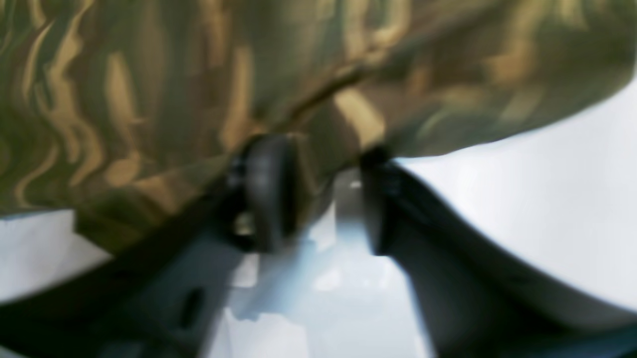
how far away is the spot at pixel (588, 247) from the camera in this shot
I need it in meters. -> Its depth is about 0.138m.
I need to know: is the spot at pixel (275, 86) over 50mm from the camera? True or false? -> True
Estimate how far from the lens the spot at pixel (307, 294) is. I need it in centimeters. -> That's 15.0cm.
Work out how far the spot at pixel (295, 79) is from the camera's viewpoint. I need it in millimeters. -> Depth: 120mm.
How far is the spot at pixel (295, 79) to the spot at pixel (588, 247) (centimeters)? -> Somewhere around 16.9cm.
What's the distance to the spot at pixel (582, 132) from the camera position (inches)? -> I'd say 4.8in.
